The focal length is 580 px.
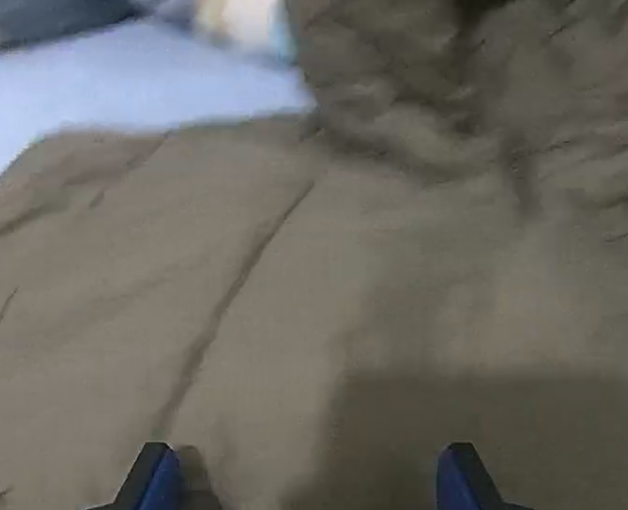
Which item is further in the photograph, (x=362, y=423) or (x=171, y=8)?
(x=171, y=8)

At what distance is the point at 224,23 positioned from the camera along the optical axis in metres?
0.378

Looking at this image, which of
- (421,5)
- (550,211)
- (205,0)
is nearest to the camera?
(421,5)

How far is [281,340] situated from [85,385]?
0.048m

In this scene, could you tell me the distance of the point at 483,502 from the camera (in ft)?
0.264

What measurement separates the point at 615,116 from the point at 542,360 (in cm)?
19.4

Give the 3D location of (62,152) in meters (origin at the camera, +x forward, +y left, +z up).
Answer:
(0.198, 0.093, 0.039)

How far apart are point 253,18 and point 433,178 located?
18.3 cm

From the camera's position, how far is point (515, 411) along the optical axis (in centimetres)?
12.9

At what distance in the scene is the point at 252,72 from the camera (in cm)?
39.1

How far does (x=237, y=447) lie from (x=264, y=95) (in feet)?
0.976

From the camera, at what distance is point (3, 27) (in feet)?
1.245

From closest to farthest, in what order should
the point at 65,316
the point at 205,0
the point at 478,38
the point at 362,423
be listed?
the point at 362,423
the point at 65,316
the point at 478,38
the point at 205,0

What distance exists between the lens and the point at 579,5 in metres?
0.296

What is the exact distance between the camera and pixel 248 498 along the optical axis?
0.347ft

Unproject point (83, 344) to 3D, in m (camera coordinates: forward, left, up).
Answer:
(0.133, 0.057, -0.021)

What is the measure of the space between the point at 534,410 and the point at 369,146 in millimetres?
181

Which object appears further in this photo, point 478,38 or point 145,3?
point 145,3

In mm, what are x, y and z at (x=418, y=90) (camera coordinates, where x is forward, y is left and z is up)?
(276, -52, 82)

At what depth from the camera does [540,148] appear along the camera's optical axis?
29.3 cm

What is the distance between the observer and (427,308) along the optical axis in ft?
0.484
